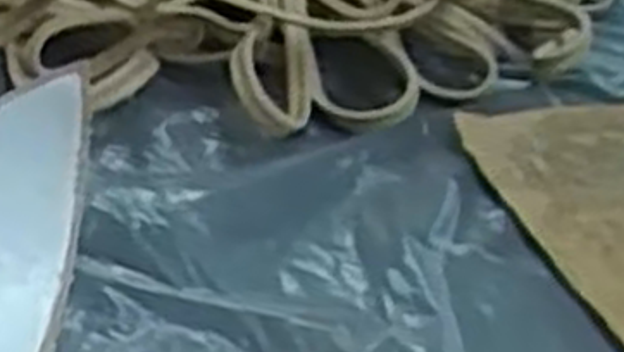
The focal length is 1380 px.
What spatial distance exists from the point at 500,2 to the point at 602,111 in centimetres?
7.5

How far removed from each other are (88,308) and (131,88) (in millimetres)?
141

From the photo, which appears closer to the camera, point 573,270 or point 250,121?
point 573,270

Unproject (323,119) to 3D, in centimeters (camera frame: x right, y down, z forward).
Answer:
(0.5, -2.4, 59.6)

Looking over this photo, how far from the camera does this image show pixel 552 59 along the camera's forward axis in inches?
25.04

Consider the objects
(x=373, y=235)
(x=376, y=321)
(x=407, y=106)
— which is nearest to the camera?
(x=376, y=321)

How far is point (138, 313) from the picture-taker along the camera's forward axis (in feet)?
1.522

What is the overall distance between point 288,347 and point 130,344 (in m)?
0.052

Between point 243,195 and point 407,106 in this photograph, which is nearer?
point 243,195

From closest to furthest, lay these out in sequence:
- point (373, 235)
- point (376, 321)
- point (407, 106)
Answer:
point (376, 321), point (373, 235), point (407, 106)

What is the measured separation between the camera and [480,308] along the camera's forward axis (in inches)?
19.64

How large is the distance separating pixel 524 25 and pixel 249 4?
0.146 metres

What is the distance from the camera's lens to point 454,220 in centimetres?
53.6

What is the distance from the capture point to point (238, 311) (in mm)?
469

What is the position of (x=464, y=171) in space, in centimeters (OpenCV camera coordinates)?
(6.2, -0.2, 56.7)

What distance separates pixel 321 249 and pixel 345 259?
10 millimetres

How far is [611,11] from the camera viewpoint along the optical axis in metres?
0.708

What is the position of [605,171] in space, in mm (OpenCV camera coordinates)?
(118, -2, 564)

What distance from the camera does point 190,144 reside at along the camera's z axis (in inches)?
22.23

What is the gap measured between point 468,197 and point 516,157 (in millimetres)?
31

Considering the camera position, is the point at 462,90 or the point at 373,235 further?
the point at 462,90

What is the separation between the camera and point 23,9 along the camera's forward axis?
0.588 metres

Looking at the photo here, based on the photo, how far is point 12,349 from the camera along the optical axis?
431 mm
